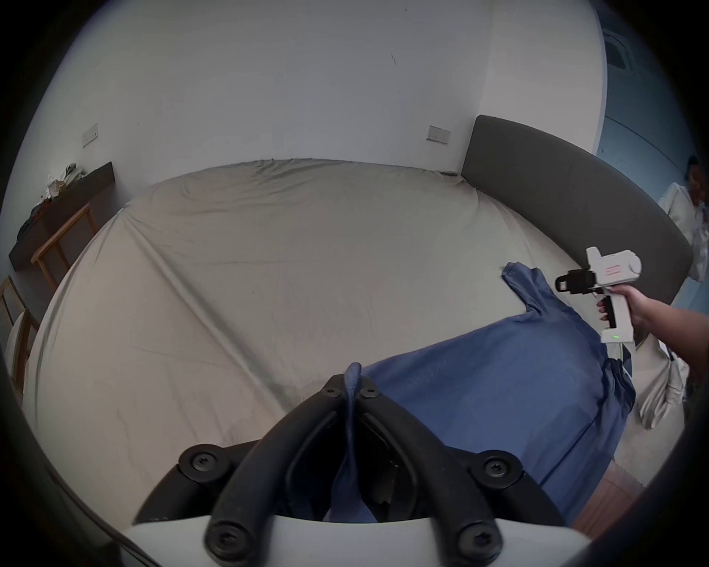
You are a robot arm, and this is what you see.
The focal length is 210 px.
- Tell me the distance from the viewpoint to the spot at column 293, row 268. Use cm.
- 34.7 cm
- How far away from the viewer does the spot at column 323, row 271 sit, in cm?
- 35.2 cm
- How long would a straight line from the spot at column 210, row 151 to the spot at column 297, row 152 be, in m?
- 0.477 m
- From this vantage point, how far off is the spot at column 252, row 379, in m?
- 0.203 m
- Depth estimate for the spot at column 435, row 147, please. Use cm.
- 112.3 cm
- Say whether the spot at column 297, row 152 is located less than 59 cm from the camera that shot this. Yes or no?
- No
